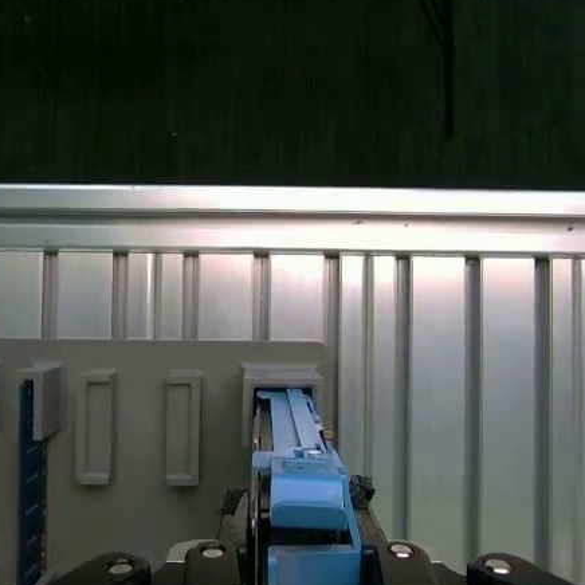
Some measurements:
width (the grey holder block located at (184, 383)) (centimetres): 1.8
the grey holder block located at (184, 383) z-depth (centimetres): 28.1
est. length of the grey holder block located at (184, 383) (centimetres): 6.0
